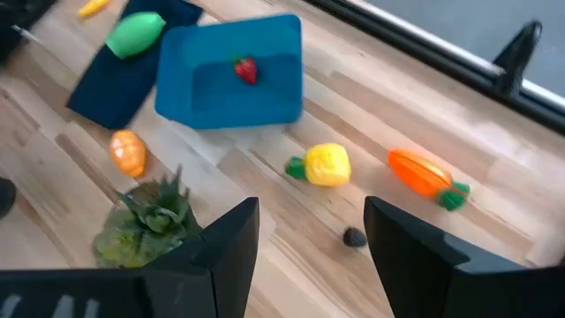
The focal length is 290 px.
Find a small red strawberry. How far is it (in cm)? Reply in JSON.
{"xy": [245, 66], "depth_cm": 38.8}
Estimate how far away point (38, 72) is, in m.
0.492
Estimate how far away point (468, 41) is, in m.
1.261
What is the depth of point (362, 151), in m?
0.361
